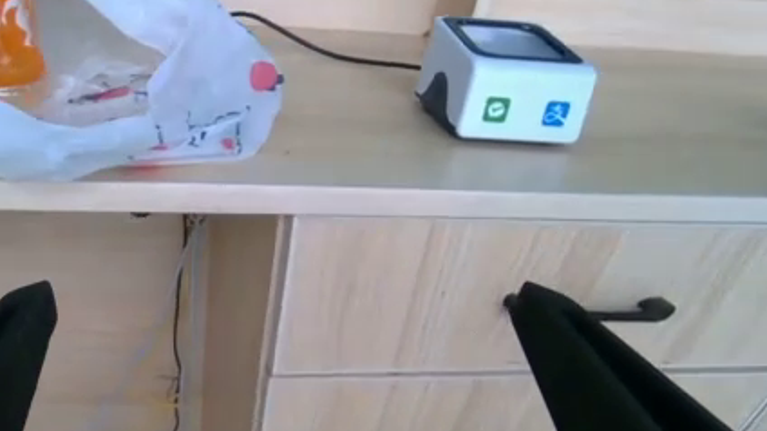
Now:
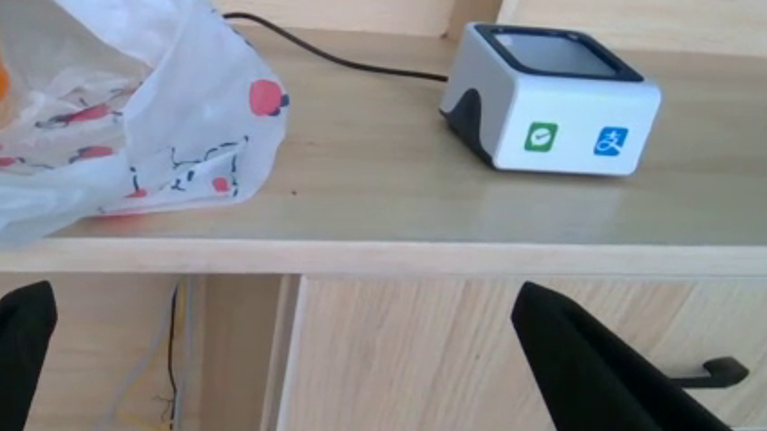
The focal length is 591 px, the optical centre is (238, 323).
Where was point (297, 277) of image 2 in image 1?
[290, 218]
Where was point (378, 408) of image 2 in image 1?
[362, 342]
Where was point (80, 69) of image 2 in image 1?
[102, 58]
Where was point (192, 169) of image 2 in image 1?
[204, 130]
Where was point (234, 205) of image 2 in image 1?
[238, 161]
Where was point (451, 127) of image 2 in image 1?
[424, 106]
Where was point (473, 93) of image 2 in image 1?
[441, 75]
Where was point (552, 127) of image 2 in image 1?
[506, 101]
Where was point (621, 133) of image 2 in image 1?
[564, 106]
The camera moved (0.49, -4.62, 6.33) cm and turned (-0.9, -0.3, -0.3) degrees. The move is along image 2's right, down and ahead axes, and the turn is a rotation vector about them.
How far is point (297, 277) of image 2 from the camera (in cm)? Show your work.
In image 1: (290, 218)
Lens distortion: small
Without the rotation = (290, 218) rotated by (0.9, 0.3, 0.3) degrees = (294, 209)
Shift in y = 209 - 277 = -68 px
Pixels from centre = 209 - 323 = -114 px
Depth = (focal length × move down - pixels from centre × move ahead) / shift = (591 × (-4.62) - (-114) × 6.33) / (-68) = (-2730.42 - (-721.62)) / (-68) = -2008.8 / (-68) = 29.5 cm
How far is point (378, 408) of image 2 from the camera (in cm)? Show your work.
In image 1: (362, 342)
Lens distortion: small
Without the rotation = (362, 342) rotated by (0.9, 0.3, 0.3) degrees = (365, 333)
Shift in y = 333 - 408 = -75 px
Pixels from centre = 333 - 323 = 10 px
Depth = (focal length × move down - pixels from centre × move ahead) / shift = (591 × (-4.62) - 10 × 6.33) / (-75) = (-2730.42 - 63.3) / (-75) = -2793.72 / (-75) = 37.2 cm
